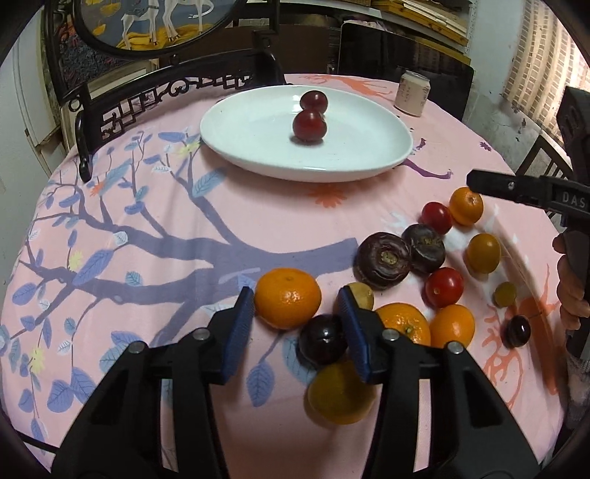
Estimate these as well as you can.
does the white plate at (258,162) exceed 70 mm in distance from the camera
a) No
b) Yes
b
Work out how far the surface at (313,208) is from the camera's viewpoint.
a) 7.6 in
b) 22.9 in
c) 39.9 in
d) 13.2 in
a
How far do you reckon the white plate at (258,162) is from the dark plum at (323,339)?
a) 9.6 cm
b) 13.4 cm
b
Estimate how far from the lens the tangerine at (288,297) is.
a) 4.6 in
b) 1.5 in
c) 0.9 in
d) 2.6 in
a
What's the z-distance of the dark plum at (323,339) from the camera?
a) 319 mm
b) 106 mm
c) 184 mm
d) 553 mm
b
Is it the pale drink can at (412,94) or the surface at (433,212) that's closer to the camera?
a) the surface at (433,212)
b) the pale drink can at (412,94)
a
